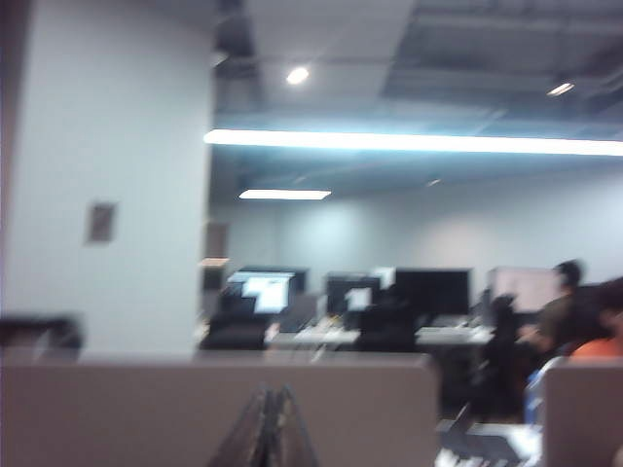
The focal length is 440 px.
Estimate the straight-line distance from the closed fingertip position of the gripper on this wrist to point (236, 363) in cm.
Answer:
75.0

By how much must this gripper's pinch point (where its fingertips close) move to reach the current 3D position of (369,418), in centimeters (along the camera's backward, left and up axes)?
(-70.1, -10.3, -29.8)

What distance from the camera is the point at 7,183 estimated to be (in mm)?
2356

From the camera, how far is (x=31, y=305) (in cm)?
239.3

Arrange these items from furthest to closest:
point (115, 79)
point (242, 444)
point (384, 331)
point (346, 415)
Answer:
point (115, 79) > point (384, 331) > point (346, 415) > point (242, 444)

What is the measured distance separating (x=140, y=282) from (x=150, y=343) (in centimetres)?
38.4

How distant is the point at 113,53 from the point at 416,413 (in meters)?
2.762

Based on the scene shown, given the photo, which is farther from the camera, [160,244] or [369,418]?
[160,244]

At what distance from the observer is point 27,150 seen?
2.415m

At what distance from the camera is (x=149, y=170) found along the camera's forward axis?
288.0 cm

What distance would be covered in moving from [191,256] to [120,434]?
2.307m

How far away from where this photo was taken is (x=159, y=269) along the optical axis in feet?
9.426

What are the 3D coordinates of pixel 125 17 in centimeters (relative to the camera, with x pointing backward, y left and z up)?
(-273.9, 118.2, 132.6)

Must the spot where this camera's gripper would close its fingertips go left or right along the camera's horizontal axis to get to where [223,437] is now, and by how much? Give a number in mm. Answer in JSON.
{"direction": "left", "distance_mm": 158}

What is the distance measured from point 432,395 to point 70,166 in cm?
248.6

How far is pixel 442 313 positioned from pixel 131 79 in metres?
2.487

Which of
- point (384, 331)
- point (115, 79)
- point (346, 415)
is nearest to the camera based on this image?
point (346, 415)

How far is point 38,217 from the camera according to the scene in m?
2.446

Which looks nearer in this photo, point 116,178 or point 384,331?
point 384,331

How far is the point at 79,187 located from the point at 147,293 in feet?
2.459

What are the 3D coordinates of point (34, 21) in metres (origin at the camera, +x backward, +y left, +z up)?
(-2.442, 1.563, 1.164)

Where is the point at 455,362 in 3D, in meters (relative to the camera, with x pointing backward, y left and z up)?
(-2.716, -0.843, -0.797)

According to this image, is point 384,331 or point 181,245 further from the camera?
point 181,245

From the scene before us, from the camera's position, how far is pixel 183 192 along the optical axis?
3034 millimetres

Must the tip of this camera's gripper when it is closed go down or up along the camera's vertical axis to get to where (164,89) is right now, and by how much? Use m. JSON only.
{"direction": "up", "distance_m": 0.974}

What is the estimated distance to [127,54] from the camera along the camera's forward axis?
2.758 meters

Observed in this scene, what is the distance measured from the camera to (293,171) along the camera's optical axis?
5.704 metres
